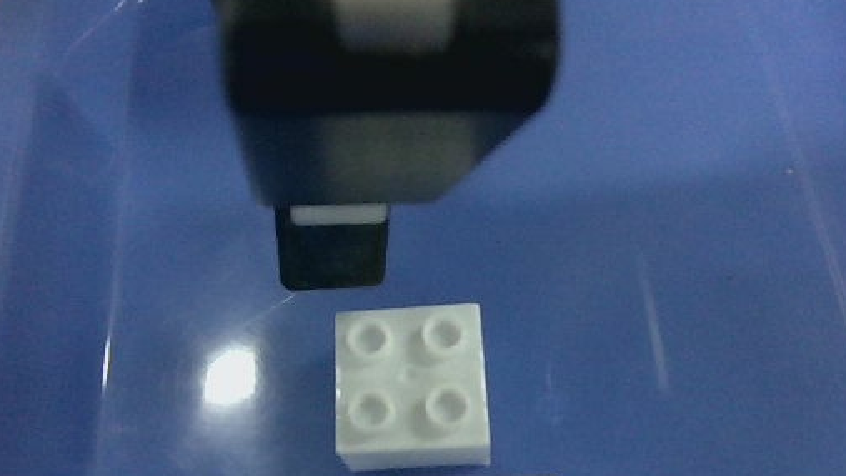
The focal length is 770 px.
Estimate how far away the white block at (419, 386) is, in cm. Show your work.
True size ≈ 3.1 cm
Edge pixels: (337, 390), (484, 383)
Size in the image = √((484 − 337)² + (390 − 383)²) = 147 px
Depth = focal length × true size / size in the image = 770 × 3.1 / 147 = 16.2 cm
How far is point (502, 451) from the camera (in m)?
0.177
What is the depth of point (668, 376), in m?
0.181
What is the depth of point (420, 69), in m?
0.059
